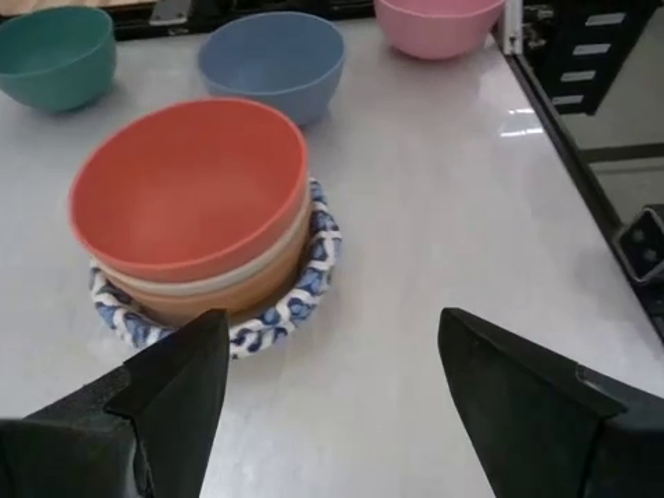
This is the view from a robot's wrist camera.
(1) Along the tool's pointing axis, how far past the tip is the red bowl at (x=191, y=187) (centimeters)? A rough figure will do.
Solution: 26
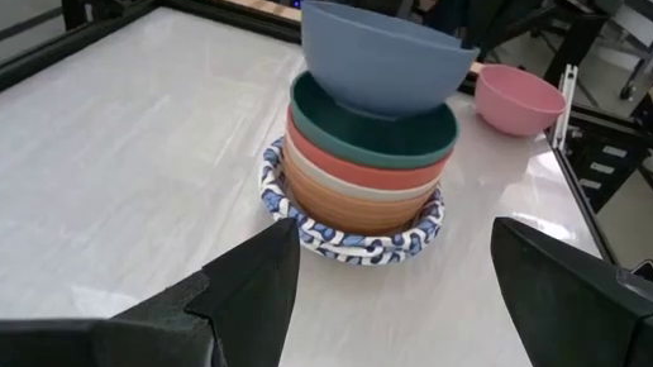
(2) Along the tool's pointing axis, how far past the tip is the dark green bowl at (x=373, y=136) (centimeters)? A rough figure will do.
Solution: 22
